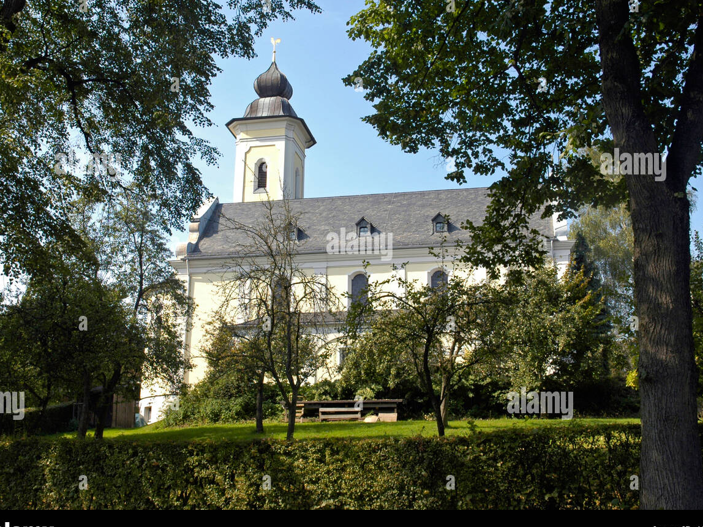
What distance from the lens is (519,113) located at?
1169 centimetres

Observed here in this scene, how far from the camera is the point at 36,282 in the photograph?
1178cm

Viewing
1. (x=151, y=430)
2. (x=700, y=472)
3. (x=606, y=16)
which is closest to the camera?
(x=700, y=472)

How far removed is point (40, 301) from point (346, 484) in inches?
421

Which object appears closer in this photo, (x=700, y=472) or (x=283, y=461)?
(x=700, y=472)

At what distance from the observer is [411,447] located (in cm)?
889

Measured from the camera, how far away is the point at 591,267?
3588cm

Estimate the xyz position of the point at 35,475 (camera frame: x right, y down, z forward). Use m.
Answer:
(-5.87, 3.95, 10.57)

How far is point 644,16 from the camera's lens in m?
7.53

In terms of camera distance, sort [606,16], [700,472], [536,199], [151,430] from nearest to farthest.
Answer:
1. [700,472]
2. [606,16]
3. [536,199]
4. [151,430]

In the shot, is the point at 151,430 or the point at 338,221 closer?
the point at 151,430

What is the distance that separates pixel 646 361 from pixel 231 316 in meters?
16.7

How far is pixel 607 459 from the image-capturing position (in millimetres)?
8560

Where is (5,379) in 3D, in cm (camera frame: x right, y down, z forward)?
(-992, 334, 1635)

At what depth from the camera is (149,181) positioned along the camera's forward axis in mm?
14478

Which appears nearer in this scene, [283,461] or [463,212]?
[283,461]

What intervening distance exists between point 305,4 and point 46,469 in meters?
11.7

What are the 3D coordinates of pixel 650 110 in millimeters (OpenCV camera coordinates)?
(5204, -2662, 9849)

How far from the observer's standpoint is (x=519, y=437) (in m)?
8.76

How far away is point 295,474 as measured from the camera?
912 cm

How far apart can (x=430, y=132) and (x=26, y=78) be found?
7577 millimetres

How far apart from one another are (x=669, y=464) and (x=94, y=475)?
9106mm

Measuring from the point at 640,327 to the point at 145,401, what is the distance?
29992mm
